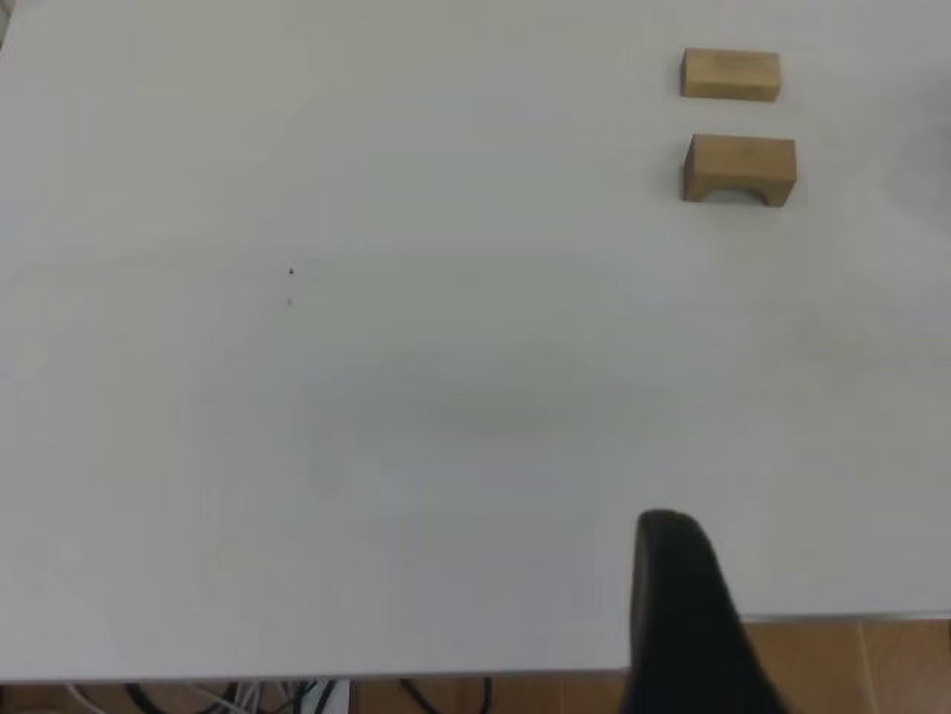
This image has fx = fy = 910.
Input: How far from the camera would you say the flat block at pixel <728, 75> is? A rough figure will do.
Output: 57 cm
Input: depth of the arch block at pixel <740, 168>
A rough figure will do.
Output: 53 cm
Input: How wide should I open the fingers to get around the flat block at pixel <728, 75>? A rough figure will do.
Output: 3 cm
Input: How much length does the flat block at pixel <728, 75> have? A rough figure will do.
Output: 6 cm
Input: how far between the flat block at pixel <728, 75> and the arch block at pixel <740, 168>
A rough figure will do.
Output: 8 cm
